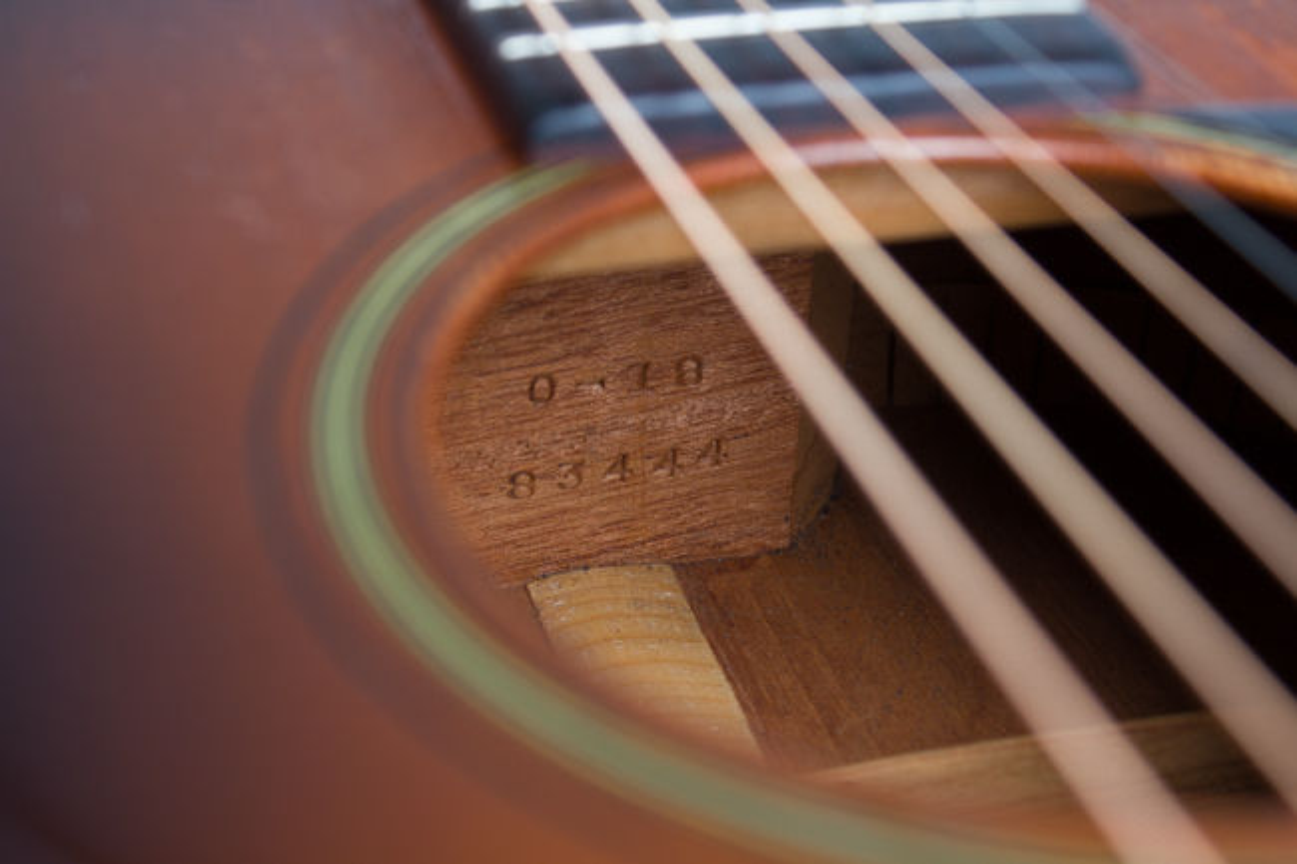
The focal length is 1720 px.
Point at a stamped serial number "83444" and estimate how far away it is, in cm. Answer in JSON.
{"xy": [621, 469], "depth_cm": 19.1}
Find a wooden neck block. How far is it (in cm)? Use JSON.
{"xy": [631, 424], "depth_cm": 18.7}
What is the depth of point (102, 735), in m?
0.115
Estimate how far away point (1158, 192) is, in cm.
16.3
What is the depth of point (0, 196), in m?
0.150
